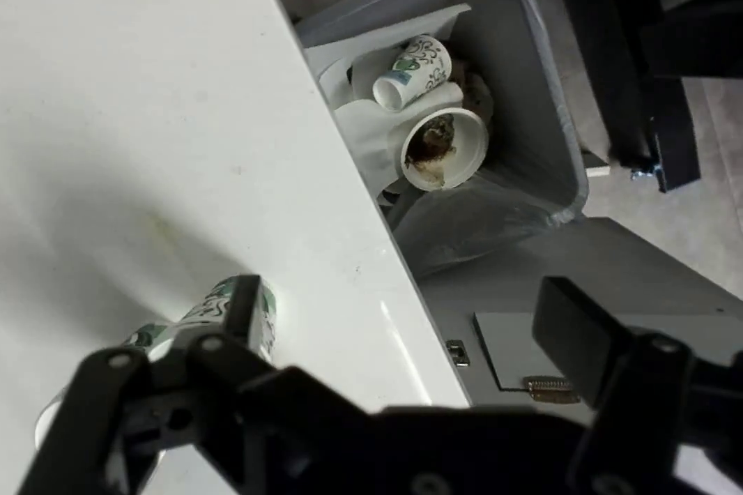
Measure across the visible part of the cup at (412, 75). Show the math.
Real size ≈ 6.9 cm
Opposite edges: (395, 60), (429, 90)
Apparent size = √((429 − 395)² + (90 − 60)²) = 45 px
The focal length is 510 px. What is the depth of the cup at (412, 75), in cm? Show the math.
Distance = focal length × real size ÷ apparent size = 510 × 6.9 ÷ 45 = 78.2 cm
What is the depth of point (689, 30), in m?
0.79
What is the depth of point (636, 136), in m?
1.09
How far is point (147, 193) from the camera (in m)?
0.44
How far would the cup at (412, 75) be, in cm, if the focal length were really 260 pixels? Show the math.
Distance = focal length × real size ÷ apparent size = 260 × 6.9 ÷ 45 = 39.9 cm
